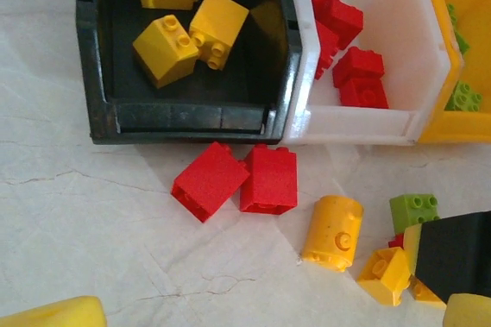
Pulling a blind down over this picture from the top, which disappears first: the small red plastic brick at x=216, y=175 or the red lego at x=357, y=64?
Answer: the red lego
Exchanging the small red plastic brick at x=216, y=175 with the red lego at x=357, y=64, does the red lego at x=357, y=64 travel toward the image's right or left side?
Answer: left
For a loop over y counting up from 0 in top-left-origin pixel coordinates, which is reached first, the red lego at x=357, y=64 or the small red plastic brick at x=216, y=175?
Answer: the red lego
In the camera view, is neither 'the gripper is left of the red lego at x=357, y=64' nor 'the red lego at x=357, y=64 is right of the gripper' false?
Answer: yes
